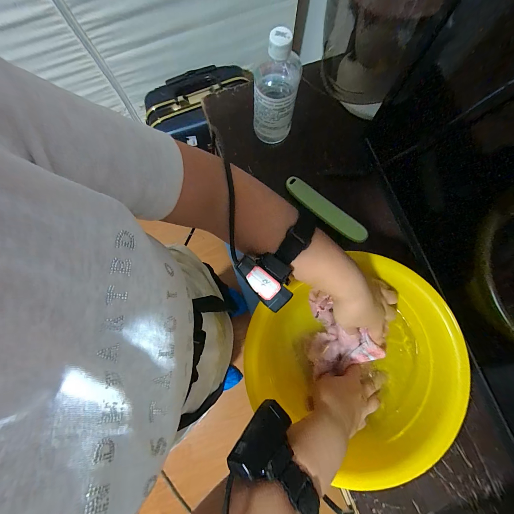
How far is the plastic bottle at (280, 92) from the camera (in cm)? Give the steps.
Opposite edges: (286, 27), (263, 142)
True size: about 18.7 cm
Size in pixels = sqrt((286 - 263)^2 + (142 - 27)^2) = 117 px
Focal length: about 260 px
Depth = focal length * true size / size in pixels = 260 * 18.7 / 117 = 41.6 cm
